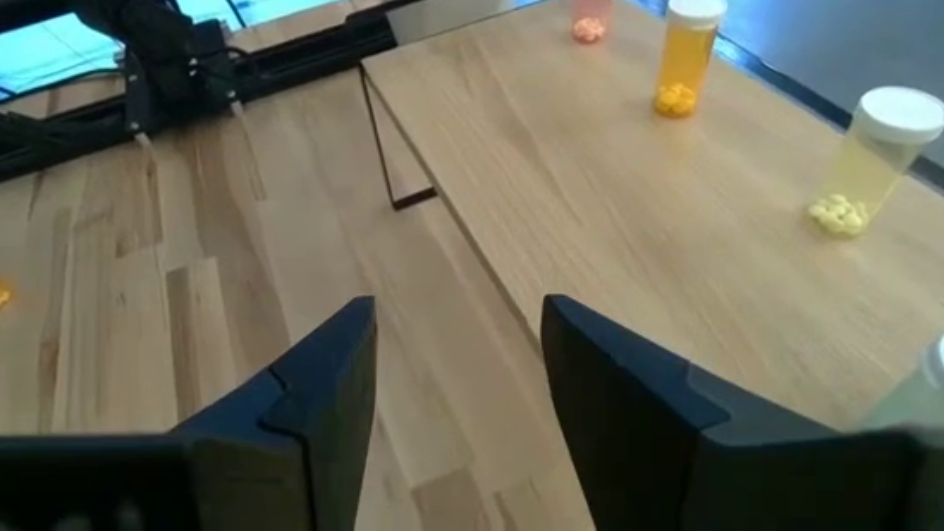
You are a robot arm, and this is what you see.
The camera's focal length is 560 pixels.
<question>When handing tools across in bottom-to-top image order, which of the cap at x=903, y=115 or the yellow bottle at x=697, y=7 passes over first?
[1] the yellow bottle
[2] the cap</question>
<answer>[2] the cap</answer>
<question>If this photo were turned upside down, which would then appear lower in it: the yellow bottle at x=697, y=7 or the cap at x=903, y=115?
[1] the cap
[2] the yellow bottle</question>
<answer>[2] the yellow bottle</answer>
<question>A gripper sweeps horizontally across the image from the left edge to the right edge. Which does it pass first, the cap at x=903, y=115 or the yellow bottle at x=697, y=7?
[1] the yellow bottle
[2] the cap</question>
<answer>[1] the yellow bottle</answer>
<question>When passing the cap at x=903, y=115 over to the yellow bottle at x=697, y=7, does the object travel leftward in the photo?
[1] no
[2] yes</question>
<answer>[2] yes</answer>
